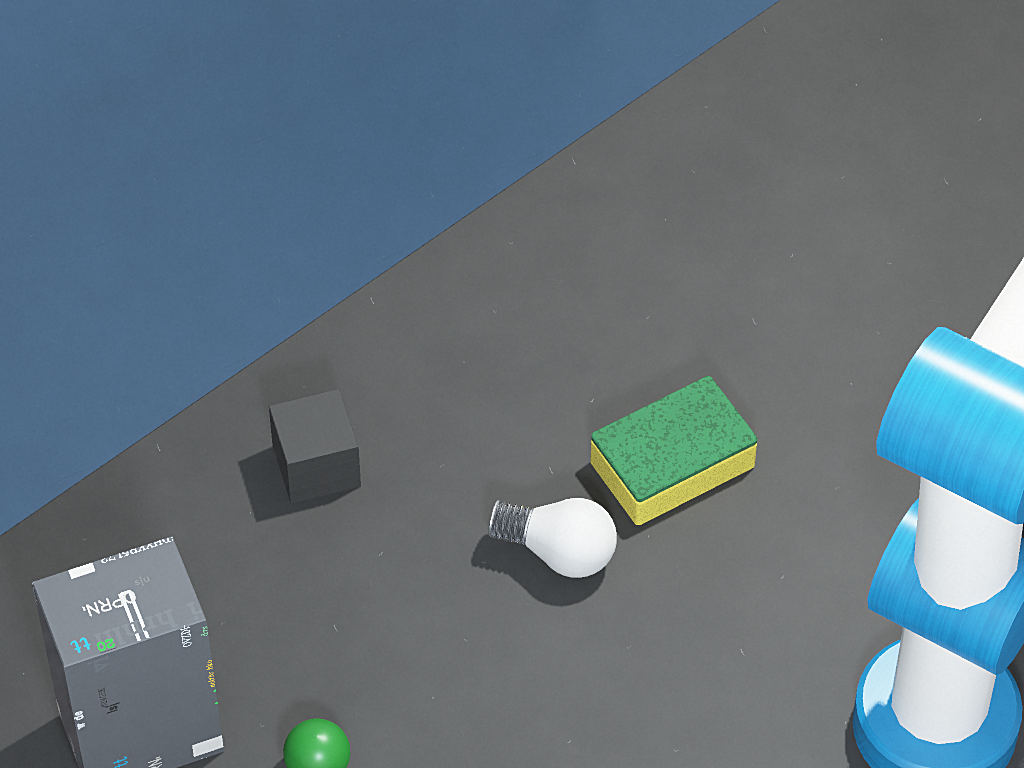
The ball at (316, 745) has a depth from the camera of 2.3 m.
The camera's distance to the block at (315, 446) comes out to 2.4 m.
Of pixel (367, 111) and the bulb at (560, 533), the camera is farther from pixel (367, 111).
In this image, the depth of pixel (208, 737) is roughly 2.3 m.
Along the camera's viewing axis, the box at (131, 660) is 2.2 m out.
